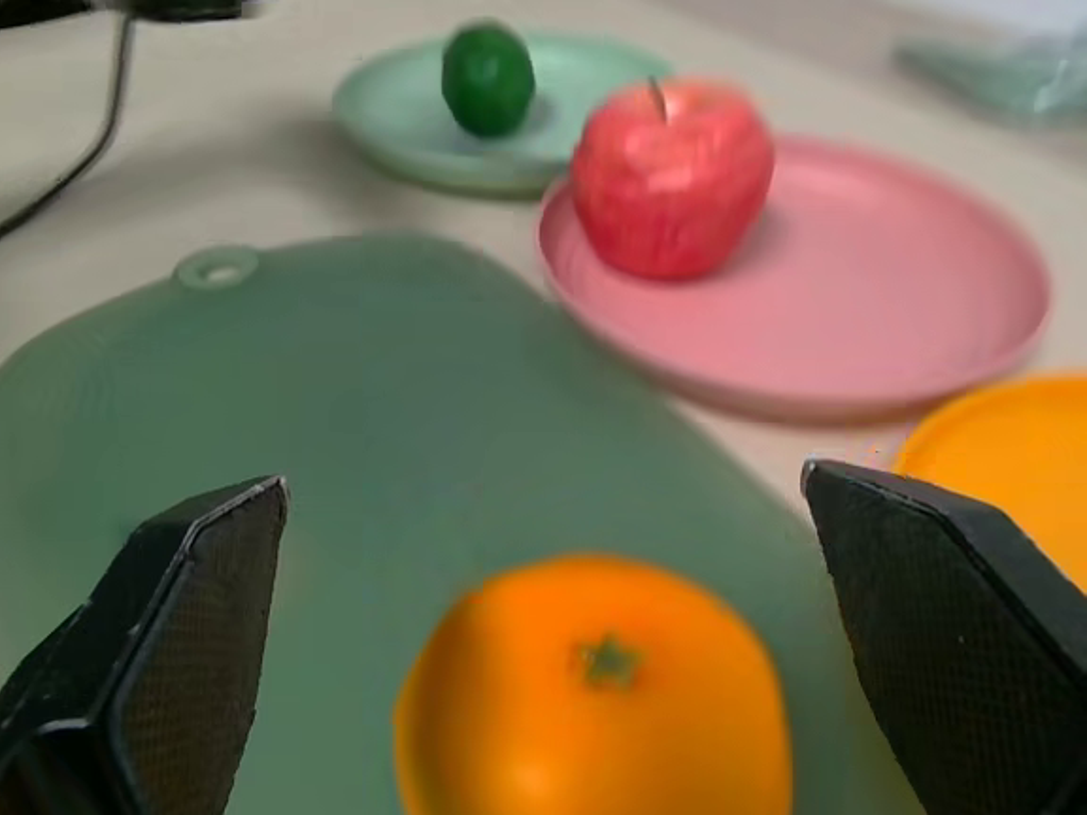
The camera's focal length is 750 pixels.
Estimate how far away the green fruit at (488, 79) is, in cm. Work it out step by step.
Actual span: about 4.9 cm
Opposite edges: (442, 79), (535, 79)
Span in pixels = 535 - 442 = 93 px
Distance from the camera = focal length * actual span / span in pixels = 750 * 4.9 / 93 = 39.5 cm
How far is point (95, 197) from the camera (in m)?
0.372
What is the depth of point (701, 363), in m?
0.271
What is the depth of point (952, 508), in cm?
7.5
